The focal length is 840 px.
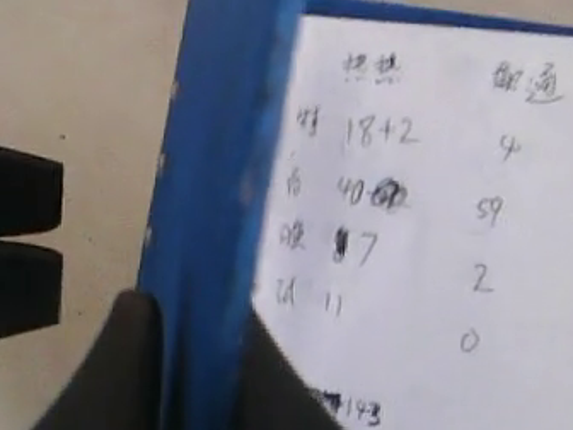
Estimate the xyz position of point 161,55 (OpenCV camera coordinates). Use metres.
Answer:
(-0.055, -0.070, 0.363)

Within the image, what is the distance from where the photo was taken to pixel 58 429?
0.266 feet

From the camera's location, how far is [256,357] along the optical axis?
0.320 feet

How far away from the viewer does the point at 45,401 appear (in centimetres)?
32.7

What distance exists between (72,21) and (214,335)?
1.130ft

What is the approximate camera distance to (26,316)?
182 mm

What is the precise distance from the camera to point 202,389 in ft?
0.296

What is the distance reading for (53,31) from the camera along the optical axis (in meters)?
0.410

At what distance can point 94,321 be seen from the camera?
32.8cm

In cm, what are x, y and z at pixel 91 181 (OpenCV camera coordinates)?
(-8.4, -1.4, 35.7)

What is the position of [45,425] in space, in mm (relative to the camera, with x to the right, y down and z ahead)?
(-24, 21, 83)

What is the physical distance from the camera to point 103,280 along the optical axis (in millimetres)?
334

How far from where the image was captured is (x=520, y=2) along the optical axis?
284mm
